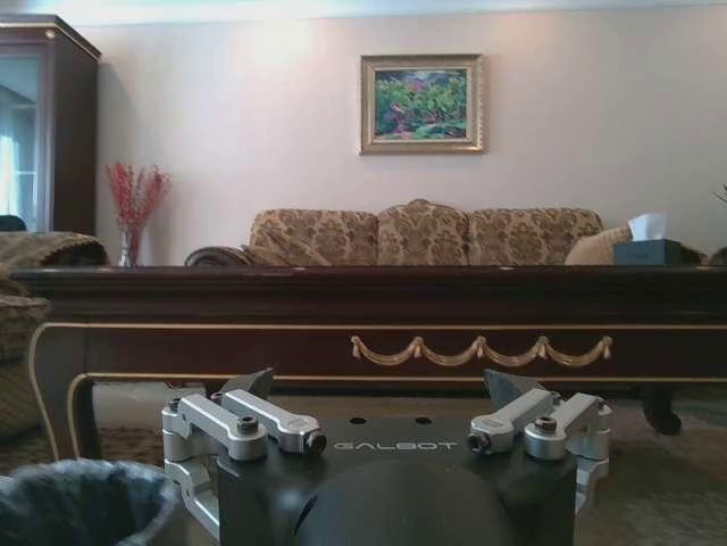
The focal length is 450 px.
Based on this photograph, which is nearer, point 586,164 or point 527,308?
point 527,308

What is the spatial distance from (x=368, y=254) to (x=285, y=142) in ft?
3.30

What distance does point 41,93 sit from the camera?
8.595ft

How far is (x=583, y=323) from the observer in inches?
30.63

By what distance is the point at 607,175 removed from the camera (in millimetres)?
2841

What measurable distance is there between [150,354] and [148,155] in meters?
2.61

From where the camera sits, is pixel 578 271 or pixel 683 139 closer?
pixel 578 271

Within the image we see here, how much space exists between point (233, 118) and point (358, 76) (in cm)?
88.3

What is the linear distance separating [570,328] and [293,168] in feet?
8.06

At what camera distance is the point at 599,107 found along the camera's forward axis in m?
2.86

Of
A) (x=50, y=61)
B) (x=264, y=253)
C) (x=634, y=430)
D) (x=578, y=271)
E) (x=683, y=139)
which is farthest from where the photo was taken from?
(x=683, y=139)

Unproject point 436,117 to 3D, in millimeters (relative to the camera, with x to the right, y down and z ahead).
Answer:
(518, -1036, 2912)

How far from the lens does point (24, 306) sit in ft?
4.09

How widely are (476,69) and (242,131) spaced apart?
1596 millimetres

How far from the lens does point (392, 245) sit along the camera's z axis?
2.60 m

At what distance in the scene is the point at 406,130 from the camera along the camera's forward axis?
2923 mm

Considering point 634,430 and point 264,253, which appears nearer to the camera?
point 634,430

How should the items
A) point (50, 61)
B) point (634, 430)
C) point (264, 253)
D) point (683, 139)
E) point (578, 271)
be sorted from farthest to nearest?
point (683, 139) > point (50, 61) > point (264, 253) > point (634, 430) > point (578, 271)

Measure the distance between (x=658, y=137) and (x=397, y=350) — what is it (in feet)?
9.65

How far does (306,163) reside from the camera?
2.96m

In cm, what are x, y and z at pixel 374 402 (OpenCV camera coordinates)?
(6.9, 52.6, 185.7)

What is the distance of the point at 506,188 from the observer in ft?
9.45

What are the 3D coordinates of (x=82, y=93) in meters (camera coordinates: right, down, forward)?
(-1.783, -1.180, 2.862)
